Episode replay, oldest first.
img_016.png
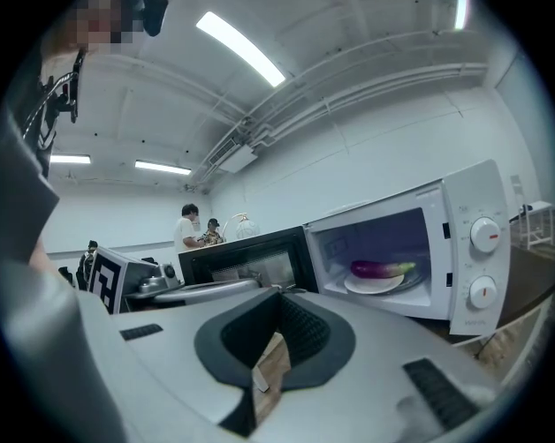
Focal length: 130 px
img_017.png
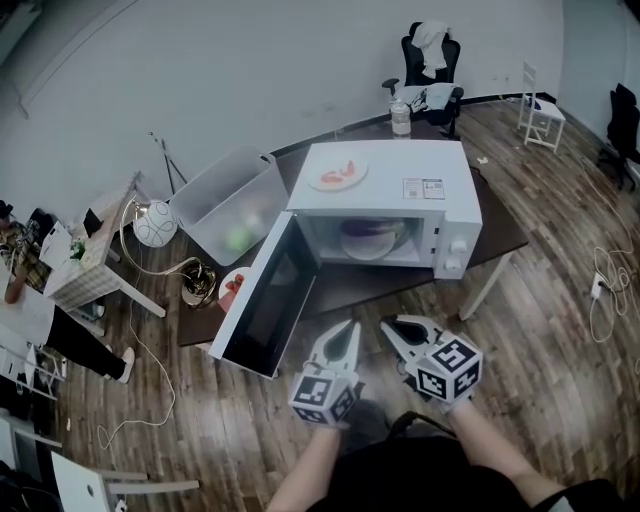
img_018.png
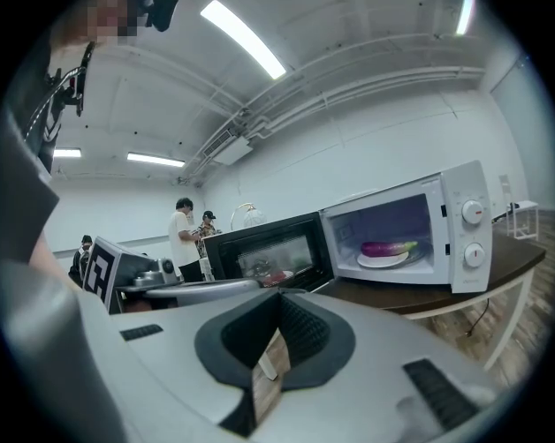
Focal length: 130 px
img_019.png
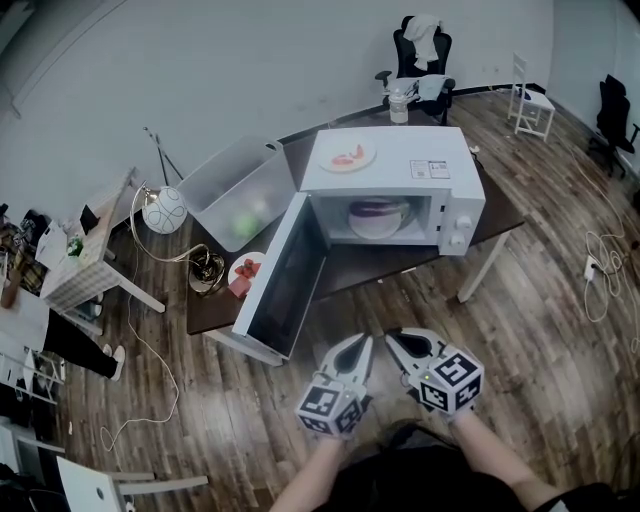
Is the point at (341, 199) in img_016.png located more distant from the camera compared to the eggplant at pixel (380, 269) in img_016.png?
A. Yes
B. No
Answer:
A.
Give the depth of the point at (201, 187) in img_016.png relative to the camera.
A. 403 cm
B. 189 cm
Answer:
A.
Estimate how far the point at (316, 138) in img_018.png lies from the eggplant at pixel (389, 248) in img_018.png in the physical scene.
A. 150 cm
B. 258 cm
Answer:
B.
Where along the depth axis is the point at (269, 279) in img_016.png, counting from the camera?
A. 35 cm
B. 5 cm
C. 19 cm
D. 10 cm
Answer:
A.
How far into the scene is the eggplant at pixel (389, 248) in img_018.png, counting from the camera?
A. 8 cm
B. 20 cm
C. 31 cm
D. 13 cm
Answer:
C.
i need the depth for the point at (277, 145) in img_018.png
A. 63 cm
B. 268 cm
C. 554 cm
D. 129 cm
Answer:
B.
